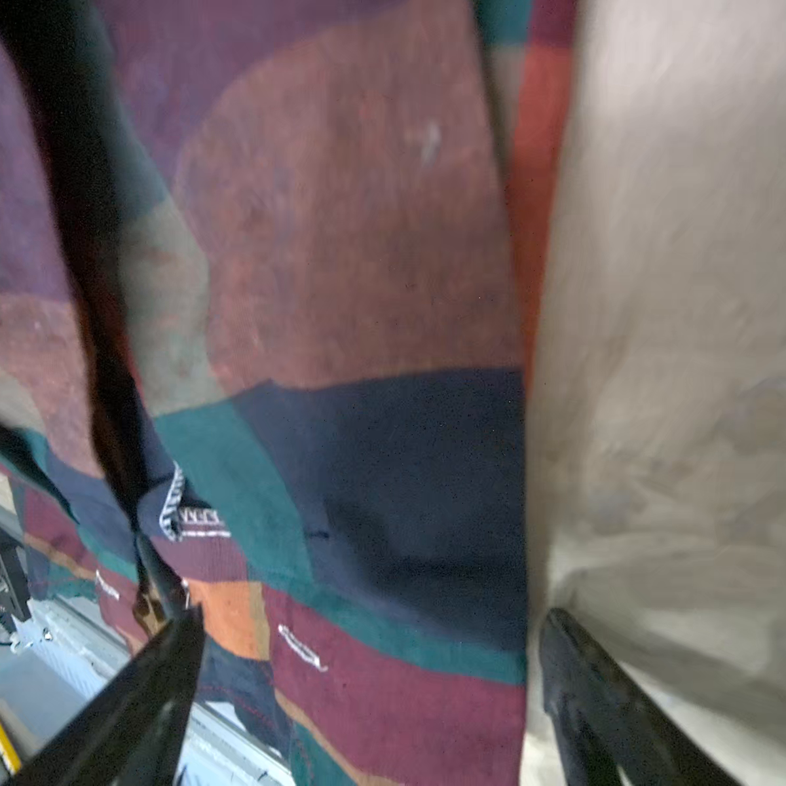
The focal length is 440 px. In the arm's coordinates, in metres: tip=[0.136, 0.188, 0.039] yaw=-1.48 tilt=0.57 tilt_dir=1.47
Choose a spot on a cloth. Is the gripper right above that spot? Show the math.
Cloth: pixel (205, 263)
Where the gripper would land: (397, 596)
Error right in the image ≈ -0.043 m
Error up in the image ≈ 0.070 m
Image right, in the arm's axes = (cos(yaw), sin(yaw)) = (cos(-1.48), sin(-1.48)) = (0.091, -0.996)
Image up, in the arm's axes = (-sin(yaw), cos(yaw)) = (0.996, 0.091)
Move = error right × image right + error up × image up = -0.043 × (0.091, -0.996) + 0.070 × (0.996, 0.091) = (0.066, 0.049) m
New position = tip + move = (0.136, 0.188) + (0.066, 0.049) = (0.202, 0.237) m
Distance to move = √(0.066² + 0.049²) = 0.082 m
Lined up (within 0.02 m)? 0.082 ≥ 0.02, so no
